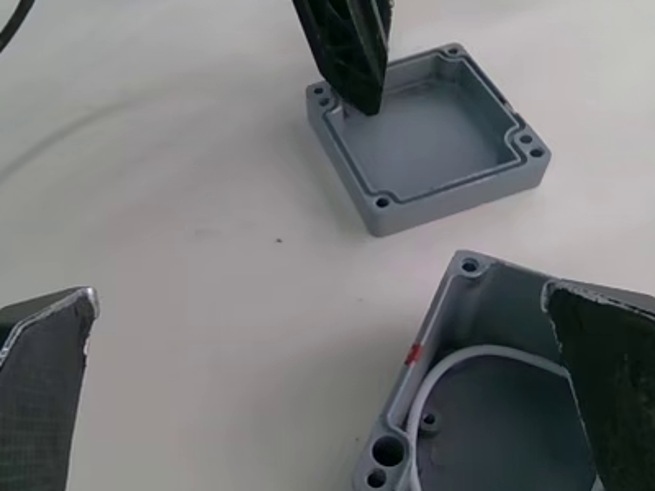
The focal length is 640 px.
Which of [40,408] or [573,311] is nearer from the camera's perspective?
[40,408]

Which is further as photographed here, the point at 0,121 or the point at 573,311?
the point at 0,121

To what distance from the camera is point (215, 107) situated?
0.973 feet

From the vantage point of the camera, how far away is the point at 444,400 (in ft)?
0.646

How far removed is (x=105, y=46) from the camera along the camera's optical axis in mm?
327

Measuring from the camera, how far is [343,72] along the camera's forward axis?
24.6cm

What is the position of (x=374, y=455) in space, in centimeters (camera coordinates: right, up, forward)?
(1.2, -5.4, 16.4)

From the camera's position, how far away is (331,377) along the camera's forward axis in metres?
0.213

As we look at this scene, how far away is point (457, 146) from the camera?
266 millimetres

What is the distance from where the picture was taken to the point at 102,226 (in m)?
0.258

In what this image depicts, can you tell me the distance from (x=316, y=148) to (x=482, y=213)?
0.075m

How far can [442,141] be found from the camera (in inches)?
10.51

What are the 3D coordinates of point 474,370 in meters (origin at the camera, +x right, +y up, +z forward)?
(0.045, -0.039, 0.203)

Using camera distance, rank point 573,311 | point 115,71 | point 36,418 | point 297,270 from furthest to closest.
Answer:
point 115,71
point 297,270
point 573,311
point 36,418

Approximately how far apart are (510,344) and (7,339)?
0.539ft

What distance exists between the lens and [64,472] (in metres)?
0.085

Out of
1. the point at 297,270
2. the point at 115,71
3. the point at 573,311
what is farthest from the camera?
the point at 115,71

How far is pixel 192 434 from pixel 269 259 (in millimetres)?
74

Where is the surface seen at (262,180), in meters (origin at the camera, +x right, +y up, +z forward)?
(-0.028, 0.027, 0.268)

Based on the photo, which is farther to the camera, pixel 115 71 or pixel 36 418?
pixel 115 71

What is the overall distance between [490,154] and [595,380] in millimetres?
182

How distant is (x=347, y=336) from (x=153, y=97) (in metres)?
0.159

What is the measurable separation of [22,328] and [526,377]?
163mm
